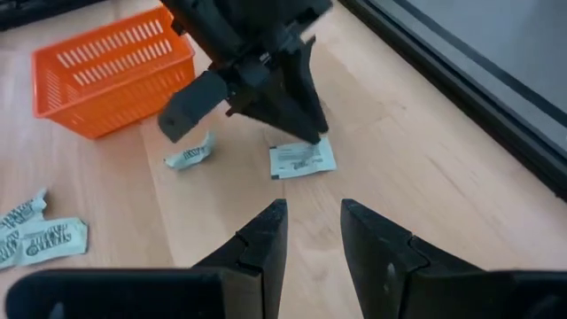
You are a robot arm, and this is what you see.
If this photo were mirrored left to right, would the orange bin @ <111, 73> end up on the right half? Yes.
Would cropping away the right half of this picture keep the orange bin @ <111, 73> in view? Yes.
